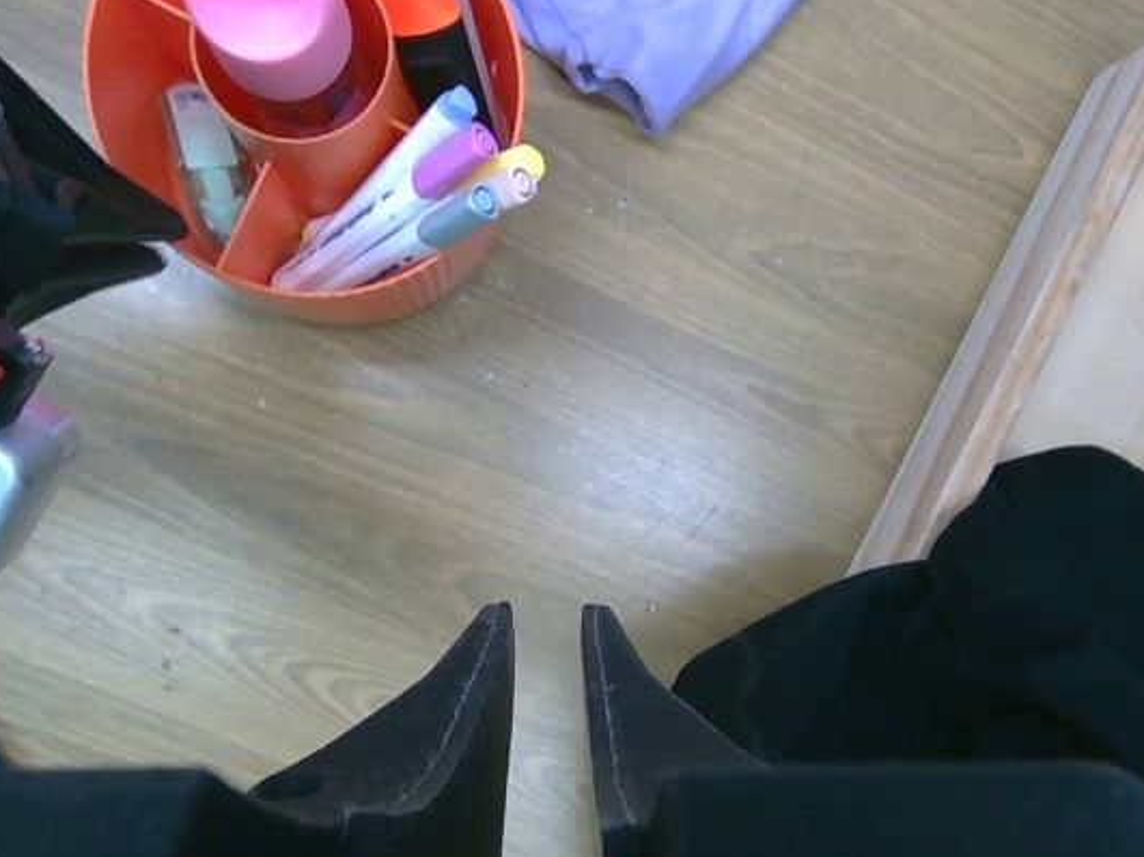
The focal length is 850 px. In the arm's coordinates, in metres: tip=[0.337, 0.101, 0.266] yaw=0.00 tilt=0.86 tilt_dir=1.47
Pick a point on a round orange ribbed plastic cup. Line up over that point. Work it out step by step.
Round orange ribbed plastic cup: pixel (141, 46)
Going straight down, the gripper lands at: (510, 544)
Gap right in the image ≈ -0.132 m
Gap up in the image ≈ 0.186 m
Image right, in the arm's axes = (cos(yaw), sin(yaw)) = (cos(0.00), sin(0.00)) = (1.000, 0.000)
Image up, in the arm's axes = (-sin(yaw), cos(yaw)) = (0.000, 1.000)
Move = gap right × image right + gap up × image up = -0.132 × (1.000, 0.000) + 0.186 × (0.000, 1.000) = (-0.132, 0.186) m
Target = tip + move = (0.337, 0.101) + (-0.132, 0.186) = (0.205, 0.287) m
Distance to move = √((-0.132)² + 0.186²) = 0.228 m
Lined up before moving (within 0.02 m)? 0.228 ≥ 0.02, so no
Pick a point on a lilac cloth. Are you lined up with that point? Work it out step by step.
Lilac cloth: pixel (653, 50)
Going straight down, the gripper lands at: (510, 544)
Gap right in the image ≈ 0.062 m
Gap up in the image ≈ 0.211 m
Image right, in the arm's axes = (cos(yaw), sin(yaw)) = (cos(0.00), sin(0.00)) = (1.000, 0.000)
Image up, in the arm's axes = (-sin(yaw), cos(yaw)) = (0.000, 1.000)
Move = gap right × image right + gap up × image up = 0.062 × (1.000, 0.000) + 0.211 × (0.000, 1.000) = (0.062, 0.211) m
Target = tip + move = (0.337, 0.101) + (0.062, 0.211) = (0.399, 0.312) m
Distance to move = √(0.062² + 0.211²) = 0.220 m
Lined up (within 0.02 m)? 0.220 ≥ 0.02, so no
